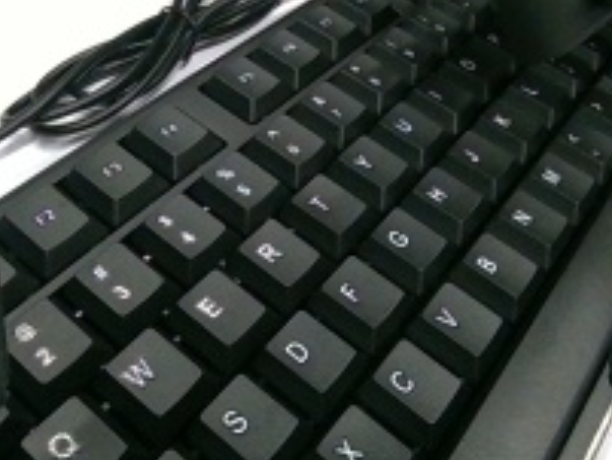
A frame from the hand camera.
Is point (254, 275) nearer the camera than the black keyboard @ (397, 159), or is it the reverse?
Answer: Point (254, 275).
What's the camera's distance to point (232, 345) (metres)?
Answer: 0.128m.
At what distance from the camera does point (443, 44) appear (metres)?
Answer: 0.205m.
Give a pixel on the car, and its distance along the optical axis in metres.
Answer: Car not found.
